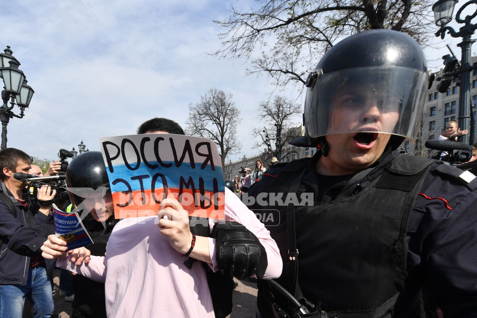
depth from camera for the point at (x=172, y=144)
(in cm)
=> 91.7cm
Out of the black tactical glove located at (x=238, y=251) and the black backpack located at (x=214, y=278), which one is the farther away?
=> the black backpack
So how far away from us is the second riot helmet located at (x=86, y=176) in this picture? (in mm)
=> 1219mm
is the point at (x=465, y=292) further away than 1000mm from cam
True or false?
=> false
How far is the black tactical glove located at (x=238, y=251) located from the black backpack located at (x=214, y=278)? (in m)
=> 0.231m
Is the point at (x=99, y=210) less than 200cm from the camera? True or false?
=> true
